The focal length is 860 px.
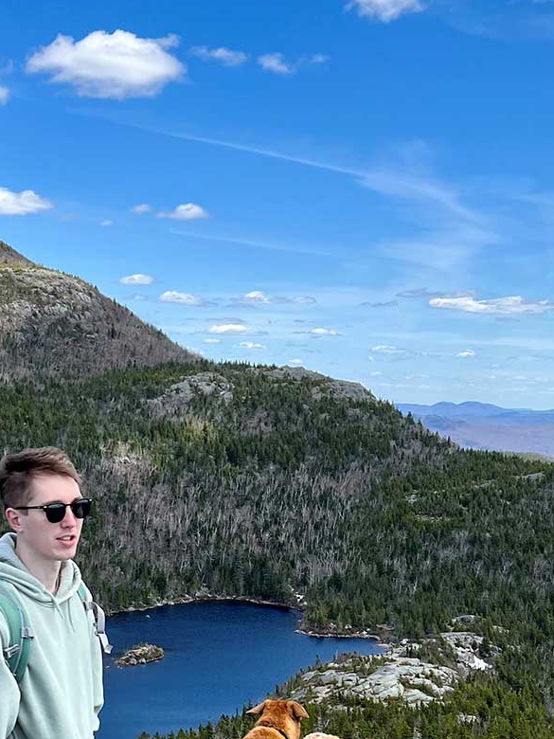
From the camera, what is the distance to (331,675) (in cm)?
5475

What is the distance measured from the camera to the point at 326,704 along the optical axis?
147 ft

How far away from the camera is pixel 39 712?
4.28 metres

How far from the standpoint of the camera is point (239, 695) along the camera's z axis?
5910cm

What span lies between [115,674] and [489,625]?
31.9 m

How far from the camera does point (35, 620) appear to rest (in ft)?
14.5

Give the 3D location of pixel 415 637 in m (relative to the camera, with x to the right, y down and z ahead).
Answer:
(11.61, 23.01, 70.47)

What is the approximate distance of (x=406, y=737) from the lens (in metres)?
37.9

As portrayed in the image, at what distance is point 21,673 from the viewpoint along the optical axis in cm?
429

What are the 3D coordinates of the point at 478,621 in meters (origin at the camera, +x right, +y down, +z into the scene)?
(17.40, 22.45, 73.26)

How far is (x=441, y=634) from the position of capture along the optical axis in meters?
70.5

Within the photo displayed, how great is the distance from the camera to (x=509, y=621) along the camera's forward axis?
2888 inches

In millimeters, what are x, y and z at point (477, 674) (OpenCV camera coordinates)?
(14082, 21782, 58661)
